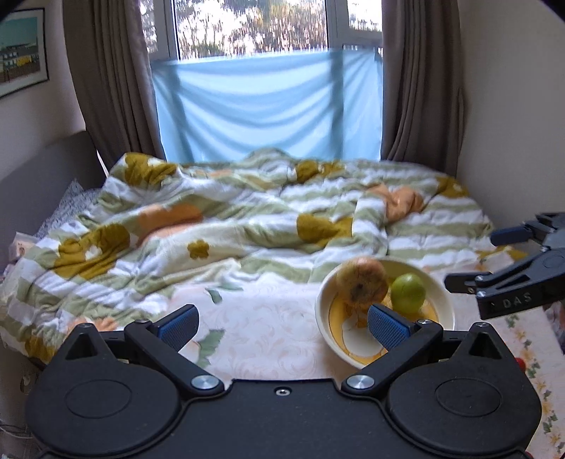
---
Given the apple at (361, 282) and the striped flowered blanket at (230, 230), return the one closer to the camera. The apple
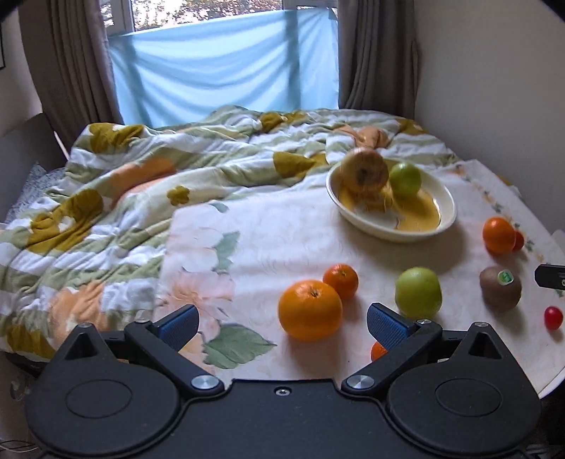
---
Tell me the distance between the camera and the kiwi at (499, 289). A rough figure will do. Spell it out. Two hundred fifteen millimetres
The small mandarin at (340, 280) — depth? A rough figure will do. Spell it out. Two hundred forty-nine millimetres
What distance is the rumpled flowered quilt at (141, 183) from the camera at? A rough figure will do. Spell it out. Seven hundred fifty-two millimetres
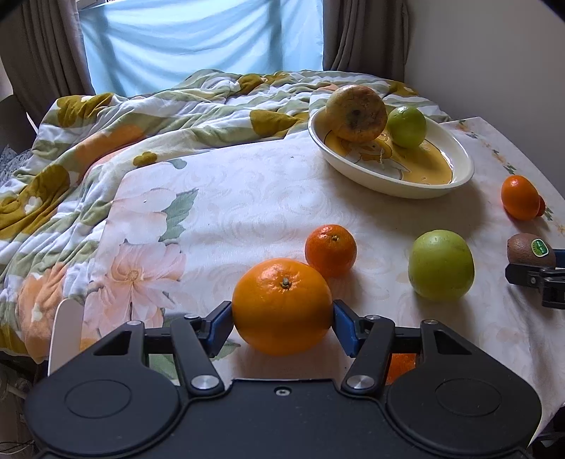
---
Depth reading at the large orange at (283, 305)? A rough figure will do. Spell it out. One hundred nineteen millimetres
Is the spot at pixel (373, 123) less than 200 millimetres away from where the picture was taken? No
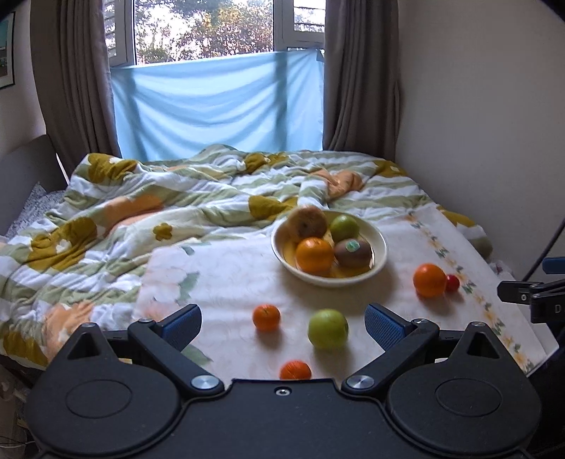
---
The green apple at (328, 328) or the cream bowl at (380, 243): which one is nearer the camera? The green apple
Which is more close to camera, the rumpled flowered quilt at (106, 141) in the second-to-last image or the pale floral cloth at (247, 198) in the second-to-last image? The pale floral cloth
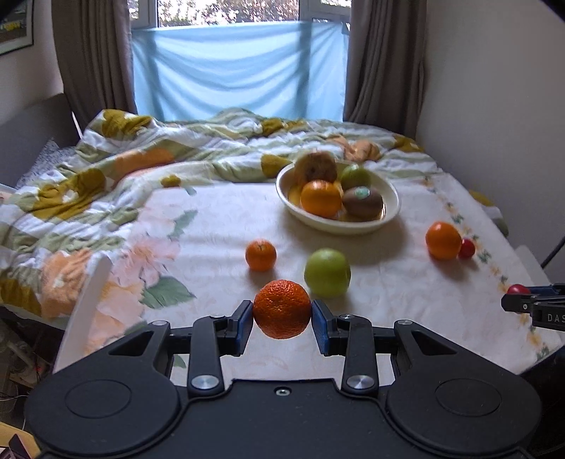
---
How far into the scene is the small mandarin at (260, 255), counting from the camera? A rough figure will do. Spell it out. Two hundred ninety-seven millimetres
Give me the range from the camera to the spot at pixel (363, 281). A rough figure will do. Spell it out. Three hundred two millimetres
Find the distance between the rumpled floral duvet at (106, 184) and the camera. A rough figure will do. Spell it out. Seven hundred eighty-six millimetres
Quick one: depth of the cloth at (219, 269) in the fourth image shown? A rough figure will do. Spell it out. Four hundred twenty-five millimetres
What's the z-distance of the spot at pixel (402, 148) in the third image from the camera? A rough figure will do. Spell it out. Two hundred eighty-eight millimetres
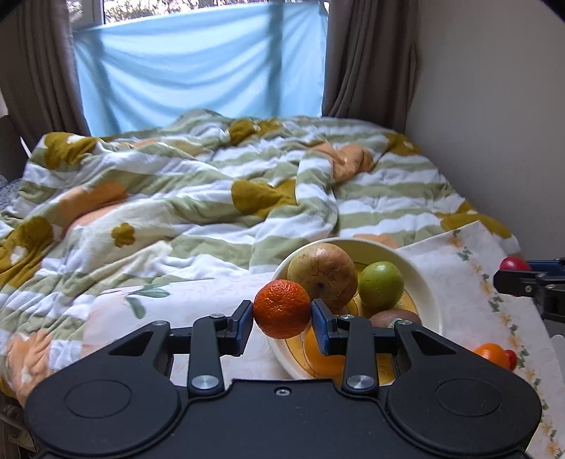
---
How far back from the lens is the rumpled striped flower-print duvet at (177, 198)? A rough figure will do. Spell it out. Six hundred thirty-three millimetres
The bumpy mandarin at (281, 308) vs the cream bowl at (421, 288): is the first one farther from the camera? No
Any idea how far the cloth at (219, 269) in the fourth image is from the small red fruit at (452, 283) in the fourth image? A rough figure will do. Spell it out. Three hundred eighty-seven millimetres
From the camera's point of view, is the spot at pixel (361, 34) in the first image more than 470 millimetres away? Yes
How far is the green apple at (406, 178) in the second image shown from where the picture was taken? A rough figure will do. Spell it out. Three hundred forty-seven millimetres
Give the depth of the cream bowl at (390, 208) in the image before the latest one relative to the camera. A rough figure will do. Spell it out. Three hundred seventy-eight millimetres
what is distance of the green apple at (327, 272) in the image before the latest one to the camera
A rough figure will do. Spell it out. Two hundred sixty-two millimetres
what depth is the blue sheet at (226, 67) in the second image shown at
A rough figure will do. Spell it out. One thousand one hundred seventy-nine millimetres
